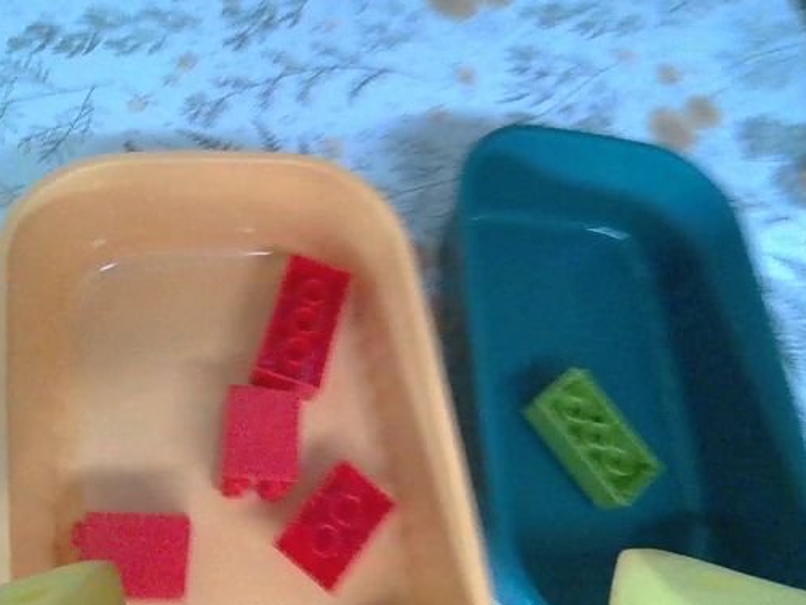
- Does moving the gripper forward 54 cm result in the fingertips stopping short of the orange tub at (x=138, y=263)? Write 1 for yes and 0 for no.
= 0
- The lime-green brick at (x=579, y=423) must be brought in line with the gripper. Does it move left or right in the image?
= left
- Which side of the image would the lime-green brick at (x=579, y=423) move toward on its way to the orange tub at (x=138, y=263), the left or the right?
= left
